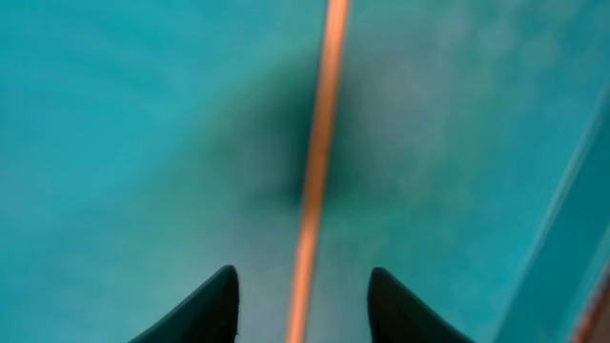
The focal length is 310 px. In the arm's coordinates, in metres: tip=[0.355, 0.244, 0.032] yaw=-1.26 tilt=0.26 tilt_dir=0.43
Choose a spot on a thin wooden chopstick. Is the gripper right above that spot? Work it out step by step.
Thin wooden chopstick: at (315, 171)
Going straight down, the gripper lands at: (304, 242)
Offset right in the picture ≈ 0.004 m
Offset up in the picture ≈ 0.029 m
Picture right, in the arm's axes = (cos(yaw), sin(yaw)) = (cos(-1.26), sin(-1.26)) = (0.306, -0.952)
Picture up, in the arm's axes = (-sin(yaw), cos(yaw)) = (0.952, 0.306)
Move = offset right × picture right + offset up × picture up = 0.004 × (0.306, -0.952) + 0.029 × (0.952, 0.306) = (0.029, 0.005) m
Goal = tip + move = (0.355, 0.244) + (0.029, 0.005) = (0.384, 0.249) m
Length of the move = √(0.029² + 0.005²) = 0.029 m
Lined up (within 0.02 m)? 0.029 ≥ 0.02, so no
